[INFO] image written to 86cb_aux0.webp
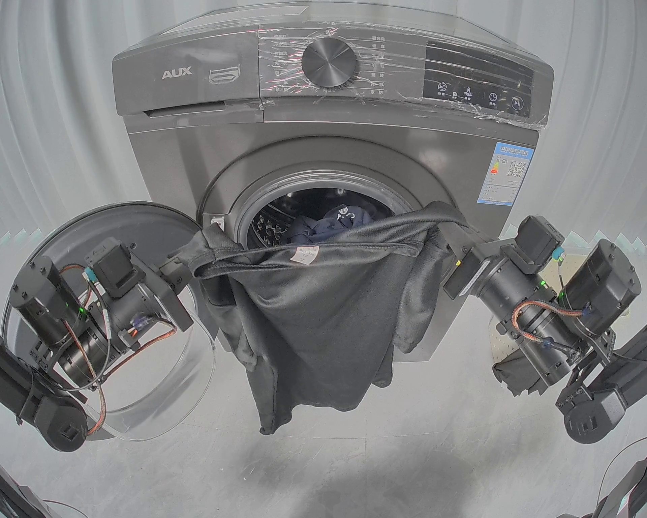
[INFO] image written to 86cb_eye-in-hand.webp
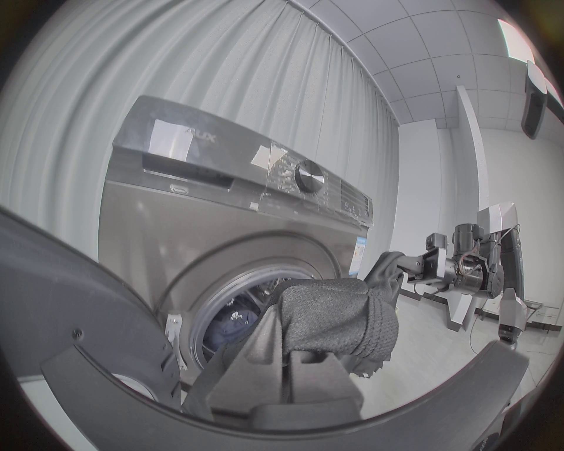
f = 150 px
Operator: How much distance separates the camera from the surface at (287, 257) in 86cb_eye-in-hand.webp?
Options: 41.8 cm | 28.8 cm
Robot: 28.8 cm
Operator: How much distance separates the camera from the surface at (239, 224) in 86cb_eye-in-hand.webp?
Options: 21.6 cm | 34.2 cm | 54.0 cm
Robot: 21.6 cm
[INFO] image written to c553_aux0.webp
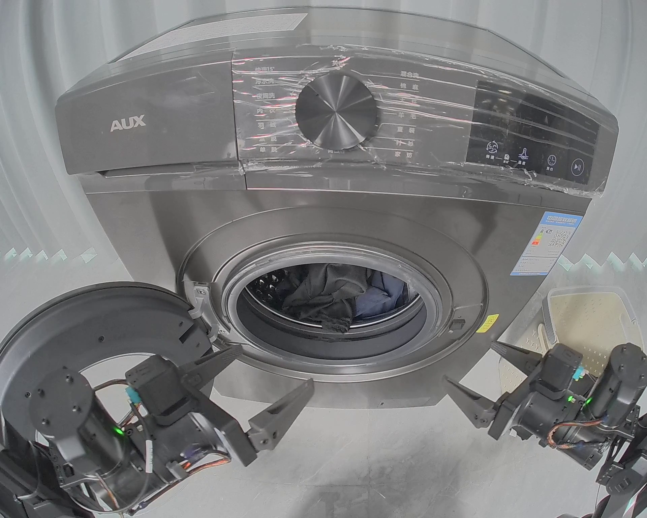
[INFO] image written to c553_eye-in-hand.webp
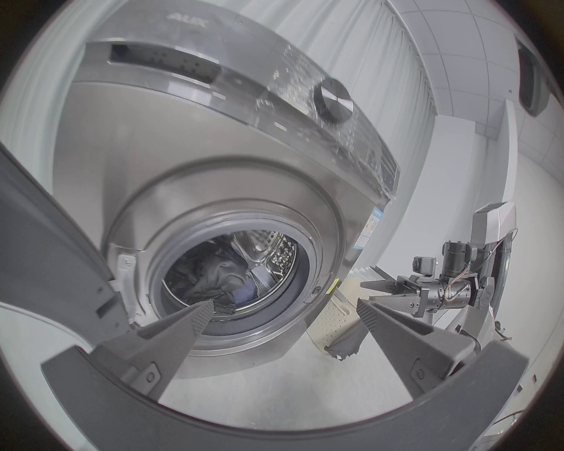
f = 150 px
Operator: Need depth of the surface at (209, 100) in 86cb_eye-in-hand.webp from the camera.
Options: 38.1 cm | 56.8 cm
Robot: 56.8 cm
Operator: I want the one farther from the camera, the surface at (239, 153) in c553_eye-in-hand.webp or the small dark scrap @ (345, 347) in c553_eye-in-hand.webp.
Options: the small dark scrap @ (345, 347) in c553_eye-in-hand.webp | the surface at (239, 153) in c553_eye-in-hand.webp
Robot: the small dark scrap @ (345, 347) in c553_eye-in-hand.webp
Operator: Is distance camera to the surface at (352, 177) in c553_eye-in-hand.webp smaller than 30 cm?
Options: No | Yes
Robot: Yes
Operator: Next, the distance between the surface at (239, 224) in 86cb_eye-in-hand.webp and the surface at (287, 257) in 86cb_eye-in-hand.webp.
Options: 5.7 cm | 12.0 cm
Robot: 12.0 cm
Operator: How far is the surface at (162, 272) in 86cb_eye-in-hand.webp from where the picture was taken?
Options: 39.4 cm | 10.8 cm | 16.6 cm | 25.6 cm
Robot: 16.6 cm
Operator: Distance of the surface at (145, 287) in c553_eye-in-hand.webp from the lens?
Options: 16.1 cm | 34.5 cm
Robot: 16.1 cm
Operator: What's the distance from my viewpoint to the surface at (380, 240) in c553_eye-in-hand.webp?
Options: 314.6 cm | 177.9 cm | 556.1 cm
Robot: 177.9 cm
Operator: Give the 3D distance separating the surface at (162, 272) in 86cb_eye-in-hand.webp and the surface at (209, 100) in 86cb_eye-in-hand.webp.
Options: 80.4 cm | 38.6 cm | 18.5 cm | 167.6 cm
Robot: 80.4 cm
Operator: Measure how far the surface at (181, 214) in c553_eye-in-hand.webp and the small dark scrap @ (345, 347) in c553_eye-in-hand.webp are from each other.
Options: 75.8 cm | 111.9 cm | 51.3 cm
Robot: 75.8 cm
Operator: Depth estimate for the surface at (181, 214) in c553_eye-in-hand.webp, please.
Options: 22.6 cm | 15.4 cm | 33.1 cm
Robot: 15.4 cm
